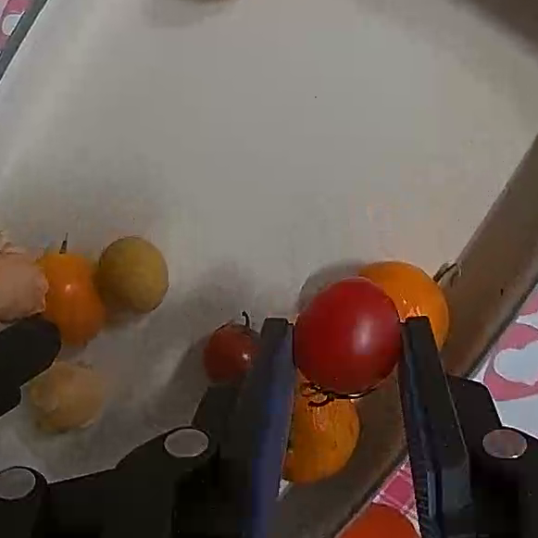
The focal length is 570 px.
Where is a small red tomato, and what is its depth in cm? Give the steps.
Position in the image: (348, 333)
Edges: (308, 378), (389, 297)
Size in the image = sqrt((389 - 308)^2 + (378 - 297)^2) = 115 px
Real size ≈ 2.4 cm
Distance = focal length * real size / size in the image = 570 * 2.4 / 115 = 11.9 cm
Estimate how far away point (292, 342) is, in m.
0.116
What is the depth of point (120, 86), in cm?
21.9
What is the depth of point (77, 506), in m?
0.066
